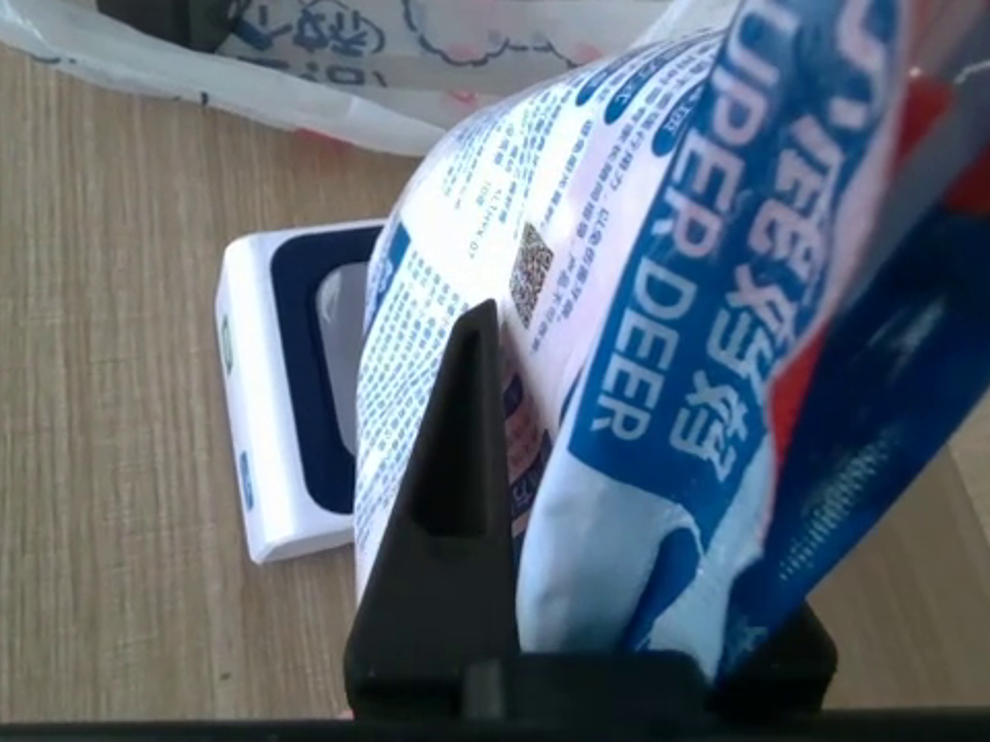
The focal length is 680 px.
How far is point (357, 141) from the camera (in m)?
0.26
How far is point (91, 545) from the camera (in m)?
0.21
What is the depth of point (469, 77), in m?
0.32
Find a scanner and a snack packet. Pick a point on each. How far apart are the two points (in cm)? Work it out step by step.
Scanner: at (291, 392), depth ≈ 19.3 cm
Snack packet: at (685, 289), depth ≈ 5.7 cm
Difference across the image ≈ 7.3 cm
Depth difference = 19.3 - 5.7 = 13.6 cm
Distance = √(difference across the image² + depth difference²) = √(7.3² + 13.6²) = 15.4 cm
